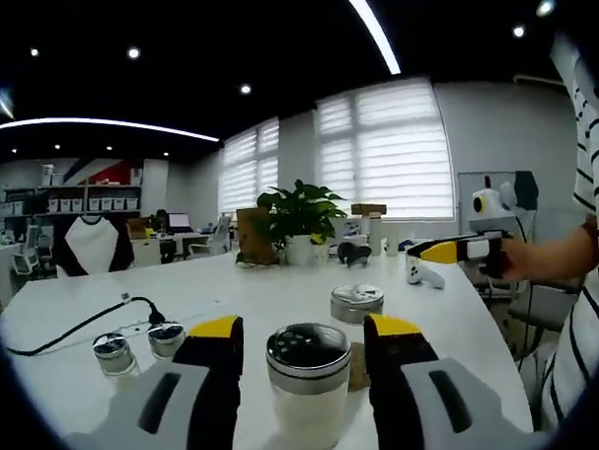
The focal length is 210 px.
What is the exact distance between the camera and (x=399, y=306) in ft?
1.30

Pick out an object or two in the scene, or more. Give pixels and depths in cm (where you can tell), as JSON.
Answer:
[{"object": "black cable", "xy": [78, 328]}, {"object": "seasoning bottle", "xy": [307, 392], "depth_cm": 9.0}, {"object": "potted plant", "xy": [296, 219], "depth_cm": 84.7}, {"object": "white table", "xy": [279, 288], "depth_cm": 56.8}]

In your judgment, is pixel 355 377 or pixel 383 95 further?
pixel 383 95

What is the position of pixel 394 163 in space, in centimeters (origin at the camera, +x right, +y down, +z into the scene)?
(107.4, -70.5, 211.3)

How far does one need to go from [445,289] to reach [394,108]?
238.0 centimetres

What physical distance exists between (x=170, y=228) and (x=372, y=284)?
3.04 metres

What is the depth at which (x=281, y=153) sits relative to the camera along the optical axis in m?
3.02

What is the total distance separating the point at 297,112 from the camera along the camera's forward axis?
281.5 centimetres

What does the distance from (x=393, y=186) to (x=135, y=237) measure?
3228 millimetres

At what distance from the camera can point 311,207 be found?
0.82 meters

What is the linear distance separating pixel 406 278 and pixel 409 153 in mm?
1939

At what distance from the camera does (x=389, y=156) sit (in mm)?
2140

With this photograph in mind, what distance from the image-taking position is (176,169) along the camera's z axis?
462.0 cm

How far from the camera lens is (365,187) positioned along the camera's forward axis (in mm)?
2337

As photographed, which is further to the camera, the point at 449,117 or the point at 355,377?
the point at 449,117

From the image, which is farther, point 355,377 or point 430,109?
point 430,109

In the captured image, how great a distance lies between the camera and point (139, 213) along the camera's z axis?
3623 mm

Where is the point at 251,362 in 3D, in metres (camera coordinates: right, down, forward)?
(-0.069, 0.192, 0.238)
